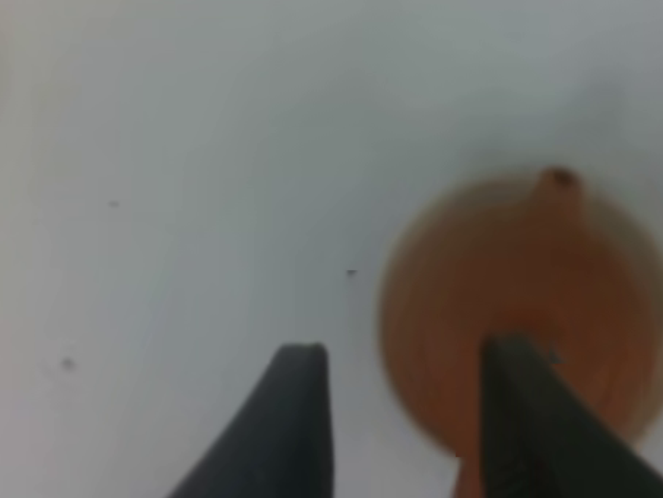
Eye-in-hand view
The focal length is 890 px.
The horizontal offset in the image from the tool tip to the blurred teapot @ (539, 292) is 2.4 in to the right.
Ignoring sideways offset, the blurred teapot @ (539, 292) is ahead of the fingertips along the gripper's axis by 6.2 in.
